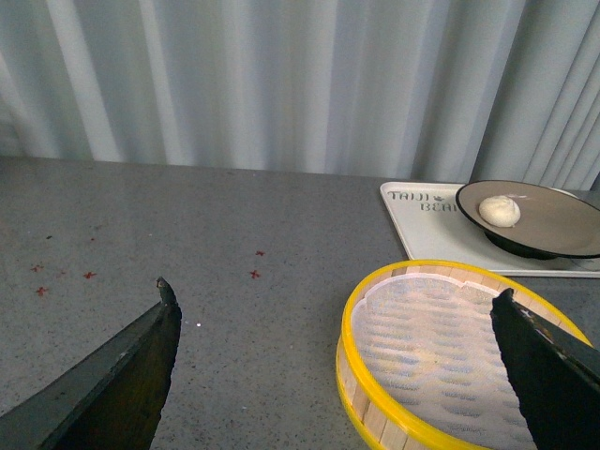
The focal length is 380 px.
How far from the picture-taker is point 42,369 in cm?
34.9

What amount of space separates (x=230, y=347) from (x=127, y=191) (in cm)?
43.1

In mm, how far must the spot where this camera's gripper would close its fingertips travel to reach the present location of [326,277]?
390

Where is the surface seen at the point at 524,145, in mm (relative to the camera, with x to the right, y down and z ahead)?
(429, -162, 708)

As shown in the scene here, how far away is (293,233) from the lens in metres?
0.58

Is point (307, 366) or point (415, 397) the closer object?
point (415, 397)

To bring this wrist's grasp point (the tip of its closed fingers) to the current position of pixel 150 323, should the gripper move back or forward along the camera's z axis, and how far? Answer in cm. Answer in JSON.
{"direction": "back", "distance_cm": 1.9}

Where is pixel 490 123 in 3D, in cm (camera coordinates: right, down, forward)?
(37.6, -21.1, 73.0)

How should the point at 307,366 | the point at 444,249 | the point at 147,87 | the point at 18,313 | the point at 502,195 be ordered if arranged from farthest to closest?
the point at 147,87
the point at 502,195
the point at 444,249
the point at 18,313
the point at 307,366

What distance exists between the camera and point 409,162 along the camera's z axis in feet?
2.50

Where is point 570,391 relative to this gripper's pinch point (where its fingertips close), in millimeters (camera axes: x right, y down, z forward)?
(45, 11, -27)

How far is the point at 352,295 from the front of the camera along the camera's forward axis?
14.62 inches

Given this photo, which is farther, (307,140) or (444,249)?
(307,140)

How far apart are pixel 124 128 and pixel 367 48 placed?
499mm

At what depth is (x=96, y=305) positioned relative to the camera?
1.394 feet

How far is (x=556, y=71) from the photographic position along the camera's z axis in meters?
0.63

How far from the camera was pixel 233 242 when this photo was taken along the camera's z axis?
0.55m

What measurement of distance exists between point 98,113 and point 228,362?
597 mm

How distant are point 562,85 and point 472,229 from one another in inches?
12.30

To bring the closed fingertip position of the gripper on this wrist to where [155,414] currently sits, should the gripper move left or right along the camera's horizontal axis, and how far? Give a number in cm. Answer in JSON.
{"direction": "left", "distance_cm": 4.2}

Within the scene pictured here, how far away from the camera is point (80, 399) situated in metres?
0.06

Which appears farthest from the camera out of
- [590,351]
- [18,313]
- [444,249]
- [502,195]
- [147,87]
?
[147,87]

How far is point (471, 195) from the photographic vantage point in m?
0.63

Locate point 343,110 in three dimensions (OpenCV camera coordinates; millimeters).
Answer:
(83, -228, 708)

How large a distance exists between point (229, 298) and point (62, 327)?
0.18m

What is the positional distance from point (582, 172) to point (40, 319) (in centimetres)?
95.2

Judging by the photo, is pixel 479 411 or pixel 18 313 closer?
pixel 479 411
